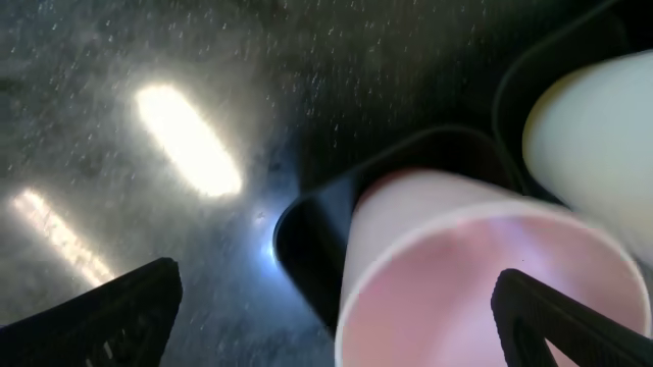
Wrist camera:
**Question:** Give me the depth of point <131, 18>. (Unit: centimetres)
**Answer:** 14.7 centimetres

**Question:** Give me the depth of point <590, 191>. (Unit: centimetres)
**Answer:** 11.9 centimetres

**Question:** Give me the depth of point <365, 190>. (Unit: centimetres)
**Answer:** 17.0 centimetres

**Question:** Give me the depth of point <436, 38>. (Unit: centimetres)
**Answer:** 15.6 centimetres

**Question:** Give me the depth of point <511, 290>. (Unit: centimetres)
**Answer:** 8.8 centimetres

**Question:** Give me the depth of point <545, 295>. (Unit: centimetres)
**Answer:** 7.7 centimetres

